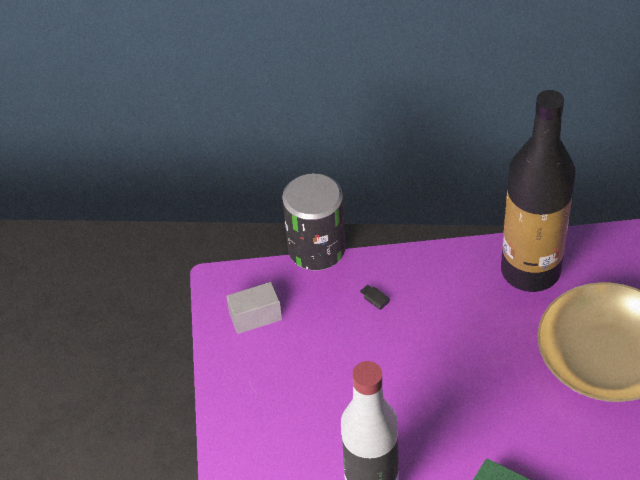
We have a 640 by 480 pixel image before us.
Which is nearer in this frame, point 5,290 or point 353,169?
point 5,290

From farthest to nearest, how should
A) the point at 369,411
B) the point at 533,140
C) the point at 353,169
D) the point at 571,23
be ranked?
1. the point at 353,169
2. the point at 571,23
3. the point at 533,140
4. the point at 369,411

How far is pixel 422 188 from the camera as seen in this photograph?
7.237ft

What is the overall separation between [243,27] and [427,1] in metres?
0.26

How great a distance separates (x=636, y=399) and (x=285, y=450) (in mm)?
405

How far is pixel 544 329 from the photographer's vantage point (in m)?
1.65

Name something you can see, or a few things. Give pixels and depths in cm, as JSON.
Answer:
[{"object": "bottle", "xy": [538, 202], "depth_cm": 158.3}, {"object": "can", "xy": [314, 221], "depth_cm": 167.3}]

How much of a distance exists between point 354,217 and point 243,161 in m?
0.22

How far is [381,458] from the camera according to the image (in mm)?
1454

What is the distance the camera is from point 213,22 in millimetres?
1952

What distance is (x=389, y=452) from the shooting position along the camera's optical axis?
145.5cm

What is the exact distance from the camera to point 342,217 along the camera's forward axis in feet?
5.61

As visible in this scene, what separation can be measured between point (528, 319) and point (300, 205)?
312 millimetres

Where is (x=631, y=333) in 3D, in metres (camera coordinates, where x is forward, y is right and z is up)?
(1.665, 0.376, -0.113)

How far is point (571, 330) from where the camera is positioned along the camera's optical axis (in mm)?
1668

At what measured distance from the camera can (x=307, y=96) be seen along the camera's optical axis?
81.01 inches

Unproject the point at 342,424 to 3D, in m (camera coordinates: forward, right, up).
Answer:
(1.445, 0.024, -0.193)

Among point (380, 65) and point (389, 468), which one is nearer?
point (389, 468)
